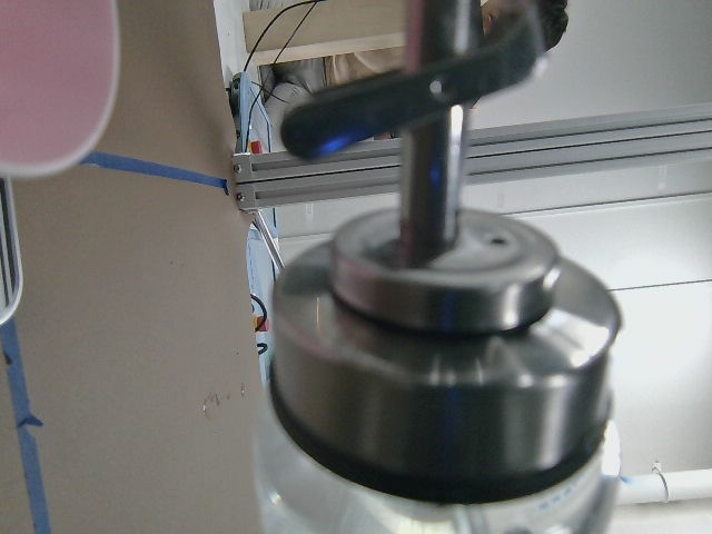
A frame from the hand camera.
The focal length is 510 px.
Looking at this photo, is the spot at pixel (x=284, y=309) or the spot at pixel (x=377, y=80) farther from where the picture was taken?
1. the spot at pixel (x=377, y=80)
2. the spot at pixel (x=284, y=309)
2
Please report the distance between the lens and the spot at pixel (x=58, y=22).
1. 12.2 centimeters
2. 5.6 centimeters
1
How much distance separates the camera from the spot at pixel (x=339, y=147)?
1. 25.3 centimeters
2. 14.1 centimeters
2
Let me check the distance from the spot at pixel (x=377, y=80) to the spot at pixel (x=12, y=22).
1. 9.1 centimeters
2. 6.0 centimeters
1
